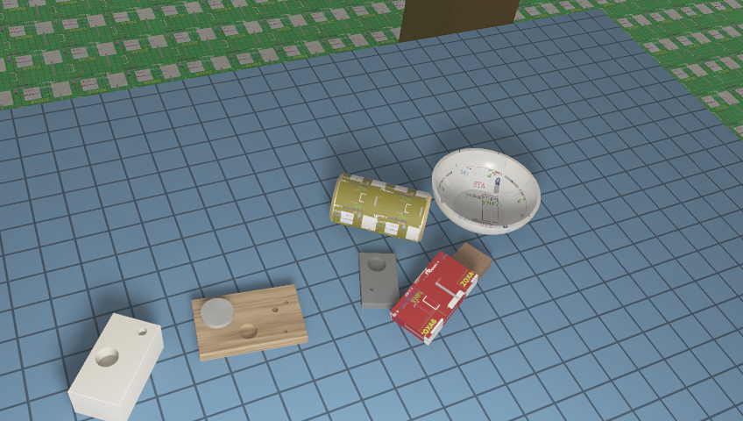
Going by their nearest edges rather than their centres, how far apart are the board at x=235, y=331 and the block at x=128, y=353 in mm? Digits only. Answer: 36
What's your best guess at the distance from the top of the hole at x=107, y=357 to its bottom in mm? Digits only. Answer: 16
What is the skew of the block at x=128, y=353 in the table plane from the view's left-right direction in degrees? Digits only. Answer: 77
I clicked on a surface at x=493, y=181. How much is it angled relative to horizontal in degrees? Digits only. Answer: 41
